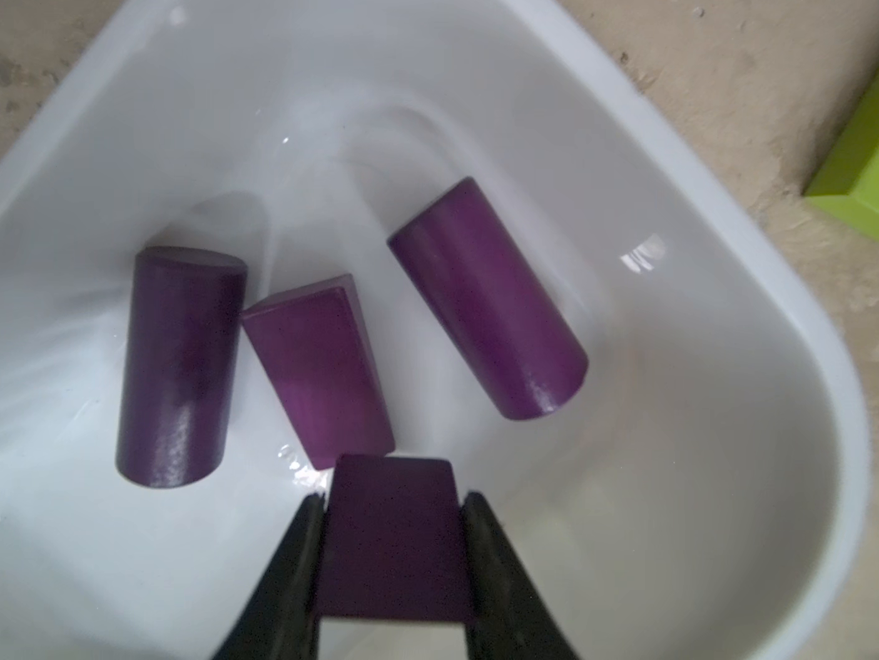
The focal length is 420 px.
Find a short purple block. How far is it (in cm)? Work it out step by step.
Position in the image: (303, 327)
Edges: (274, 388), (373, 362)
Size in the image = sqrt((373 - 274)^2 + (388 - 362)^2) = 102 px
Real size ≈ 3.0 cm
Depth = focal length * real size / size in the image = 420 * 3.0 / 102 = 12.4 cm
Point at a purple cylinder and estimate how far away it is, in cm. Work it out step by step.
Position in the image: (458, 254)
Edges: (428, 207), (558, 407)
Size in the image = sqrt((558 - 428)^2 + (407 - 207)^2) = 239 px
Real size ≈ 6.0 cm
Depth = focal length * real size / size in the image = 420 * 6.0 / 239 = 10.5 cm
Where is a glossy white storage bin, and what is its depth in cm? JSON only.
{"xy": [286, 139], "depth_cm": 12.9}
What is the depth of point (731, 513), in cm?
9.2
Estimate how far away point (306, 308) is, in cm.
11.3
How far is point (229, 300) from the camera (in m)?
0.116
